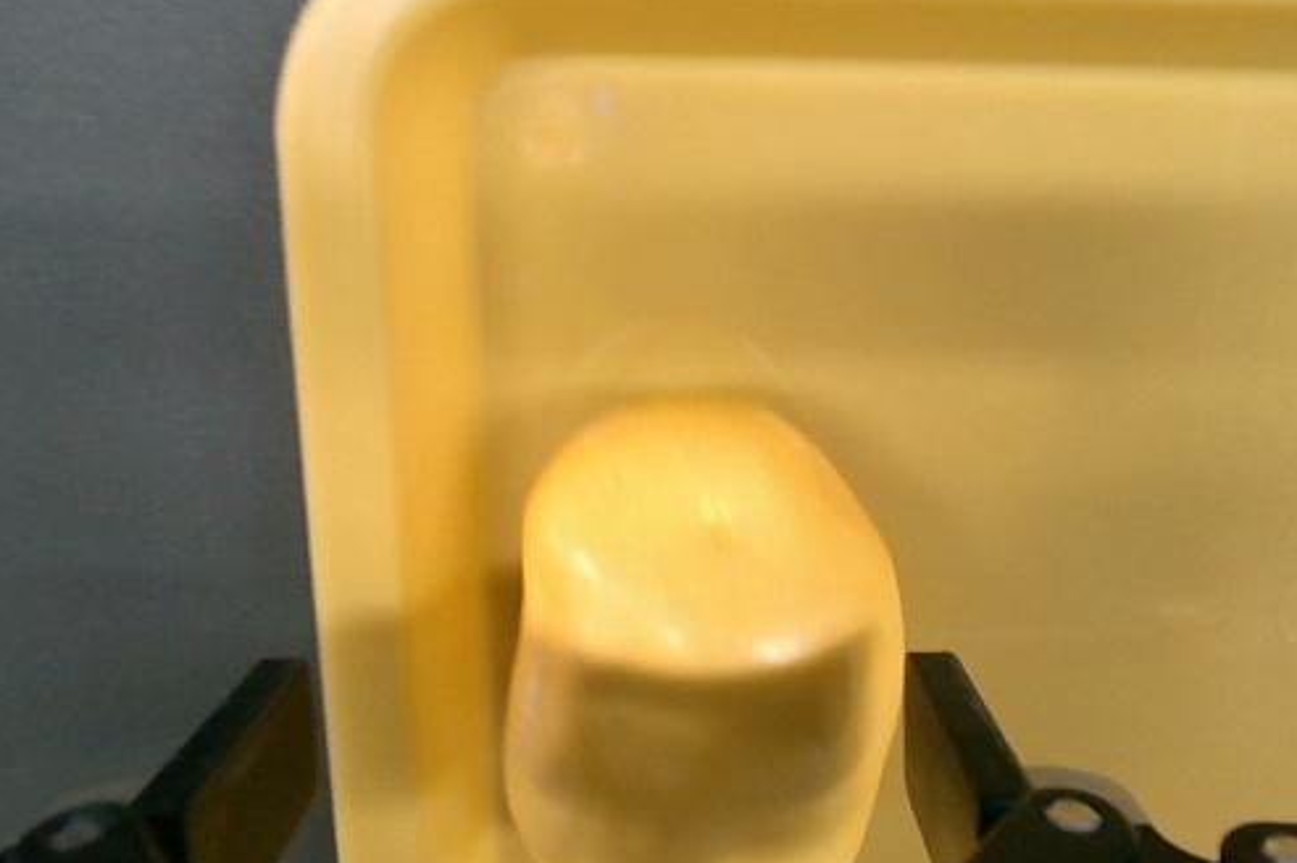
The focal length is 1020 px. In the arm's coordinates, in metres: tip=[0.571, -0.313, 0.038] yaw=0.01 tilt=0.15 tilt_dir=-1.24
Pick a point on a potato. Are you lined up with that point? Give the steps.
Potato: pixel (703, 695)
Spot straight below the gripper: (612, 723)
Gap right in the image: about 0.014 m
Gap up in the image: about 0.005 m
Image right, in the arm's axes = (cos(yaw), sin(yaw)) = (cos(0.01), sin(0.01)) = (1.000, 0.010)
Image up, in the arm's axes = (-sin(yaw), cos(yaw)) = (-0.010, 1.000)
Move = gap right * image right + gap up * image up = 0.014 * (1.000, 0.010) + 0.005 * (-0.010, 1.000) = (0.014, 0.005) m
Goal = tip + move = (0.571, -0.313) + (0.014, 0.005) = (0.585, -0.308) m
Distance to move = sqrt(0.014^2 + 0.005^2) = 0.015 m
Lined up (within 0.02 m)? 0.015 < 0.02, so yes
